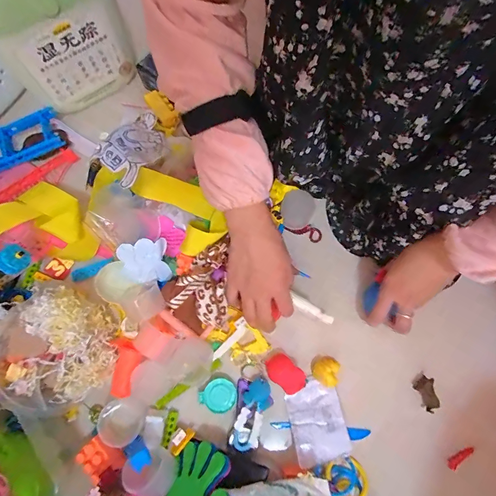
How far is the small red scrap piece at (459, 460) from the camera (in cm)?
40.8
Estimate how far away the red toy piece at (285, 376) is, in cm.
41.2
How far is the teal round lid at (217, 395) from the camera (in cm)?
40.9
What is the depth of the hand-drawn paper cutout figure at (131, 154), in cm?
45.5
